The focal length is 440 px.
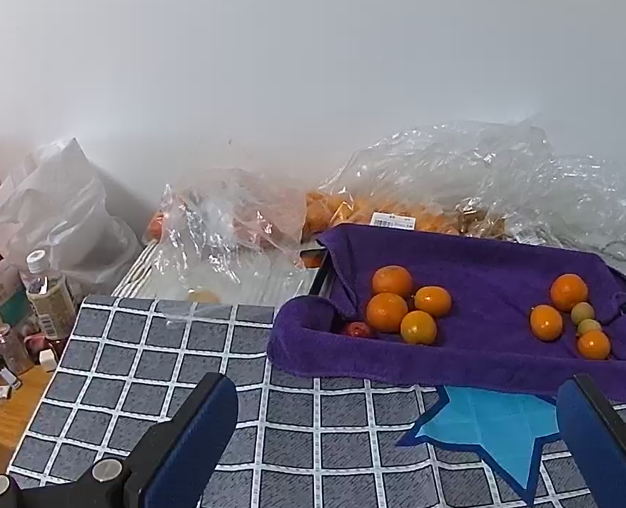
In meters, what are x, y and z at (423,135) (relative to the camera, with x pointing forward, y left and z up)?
(0.548, -0.141, 0.156)

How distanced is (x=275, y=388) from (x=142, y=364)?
0.129 m

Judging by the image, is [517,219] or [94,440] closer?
[94,440]

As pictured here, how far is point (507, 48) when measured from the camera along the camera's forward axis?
0.519m

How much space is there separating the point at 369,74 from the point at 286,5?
0.506 ft

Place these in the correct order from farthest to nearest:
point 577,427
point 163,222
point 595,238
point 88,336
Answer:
point 595,238, point 163,222, point 88,336, point 577,427

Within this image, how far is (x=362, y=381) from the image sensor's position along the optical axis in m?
0.359

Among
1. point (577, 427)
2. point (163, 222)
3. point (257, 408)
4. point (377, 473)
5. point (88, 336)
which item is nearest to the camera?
point (577, 427)

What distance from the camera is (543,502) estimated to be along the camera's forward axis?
0.781ft

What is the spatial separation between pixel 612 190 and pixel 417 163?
0.278 meters

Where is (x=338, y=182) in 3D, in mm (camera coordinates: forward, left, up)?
(573, -33, 94)

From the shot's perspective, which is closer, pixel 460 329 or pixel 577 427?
pixel 577 427

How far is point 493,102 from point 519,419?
0.441 meters

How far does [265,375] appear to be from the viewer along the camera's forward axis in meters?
0.363

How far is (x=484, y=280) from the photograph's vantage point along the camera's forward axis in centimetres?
47.3

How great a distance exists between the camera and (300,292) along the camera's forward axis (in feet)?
1.517

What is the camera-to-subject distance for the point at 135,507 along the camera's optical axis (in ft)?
0.218

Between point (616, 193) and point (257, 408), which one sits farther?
point (616, 193)

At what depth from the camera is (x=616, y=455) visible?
0.215ft

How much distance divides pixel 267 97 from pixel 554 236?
439mm

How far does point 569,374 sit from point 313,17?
52.9 centimetres

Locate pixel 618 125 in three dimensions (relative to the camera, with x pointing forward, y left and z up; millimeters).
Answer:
(536, -461, 206)

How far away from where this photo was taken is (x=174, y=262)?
46.2 cm
